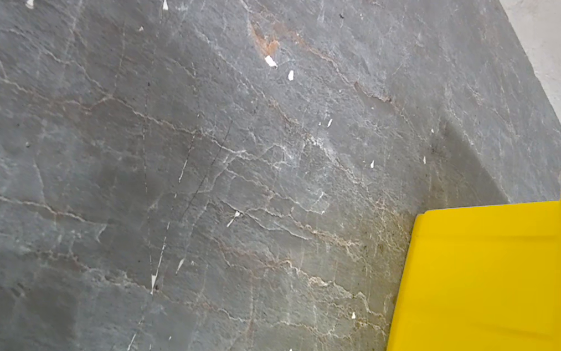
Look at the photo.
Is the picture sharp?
It is slightly soft, but the surface details can still be made out.
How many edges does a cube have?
Twelve edges
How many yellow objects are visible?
There is one yellow object.
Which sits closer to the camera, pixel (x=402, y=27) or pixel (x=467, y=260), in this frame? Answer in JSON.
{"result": "pixel (x=467, y=260)"}
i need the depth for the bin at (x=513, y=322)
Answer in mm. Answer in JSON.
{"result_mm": 193}
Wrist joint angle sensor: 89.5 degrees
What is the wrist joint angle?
The wrist joint angle is 89.5 degrees.
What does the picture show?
A grey, veined stone-like surface scattered with small white flecks, with part of a smooth yellow object at the lower right.
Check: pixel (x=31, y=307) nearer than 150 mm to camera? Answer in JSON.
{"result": true}
